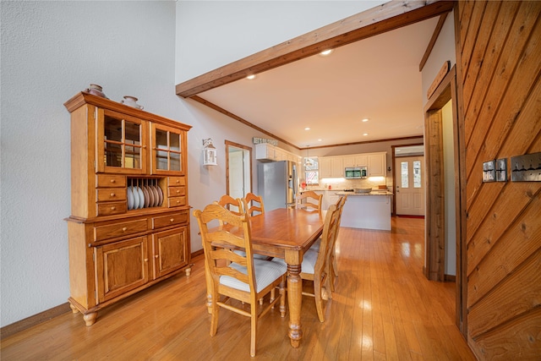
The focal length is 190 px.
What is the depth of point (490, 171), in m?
1.121
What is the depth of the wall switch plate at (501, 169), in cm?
102.4
